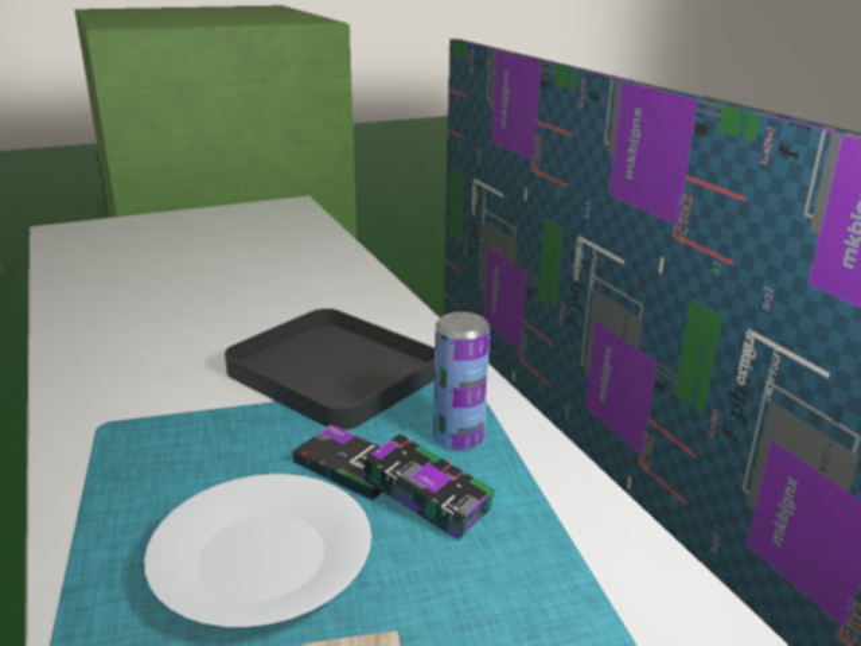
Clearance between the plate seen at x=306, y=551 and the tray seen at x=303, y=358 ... 4.2 inches
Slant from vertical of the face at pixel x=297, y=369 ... 90°
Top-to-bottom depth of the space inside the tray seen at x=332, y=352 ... 0.9 inches
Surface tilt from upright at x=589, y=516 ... 90°
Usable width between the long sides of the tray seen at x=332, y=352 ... 6.7 inches
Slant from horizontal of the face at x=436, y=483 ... 9°
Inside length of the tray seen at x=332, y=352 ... 8.0 inches
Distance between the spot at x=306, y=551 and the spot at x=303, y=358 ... 13.5 inches
